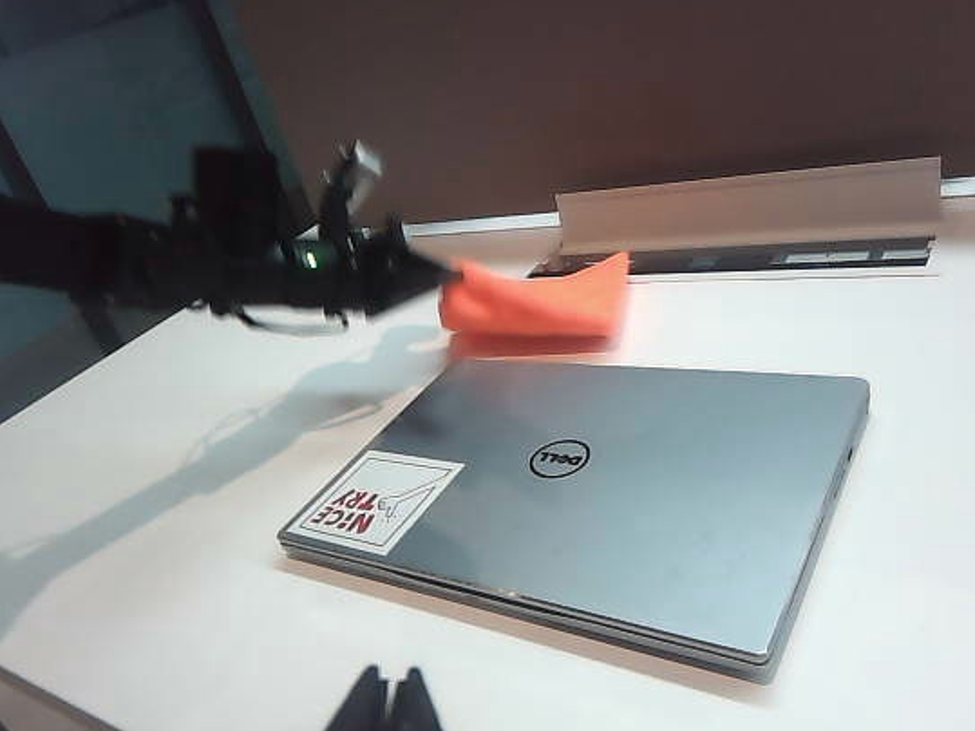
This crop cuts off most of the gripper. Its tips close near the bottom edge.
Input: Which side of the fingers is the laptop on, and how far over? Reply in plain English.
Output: Compared with the fingertips, the laptop sits off to the side by 0.096 metres to the right.
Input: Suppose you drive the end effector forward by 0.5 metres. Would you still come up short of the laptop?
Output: No.
